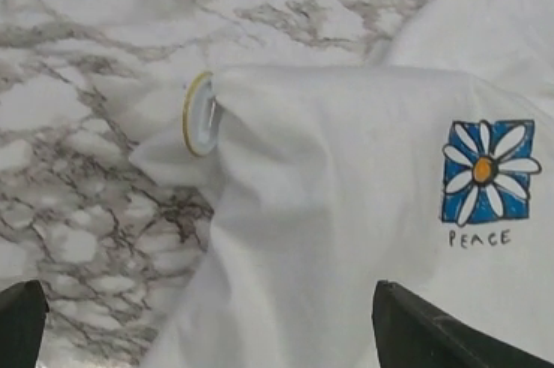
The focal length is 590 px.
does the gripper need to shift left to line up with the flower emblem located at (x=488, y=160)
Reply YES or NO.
NO
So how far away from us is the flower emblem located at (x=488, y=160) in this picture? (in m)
approximately 0.41 m
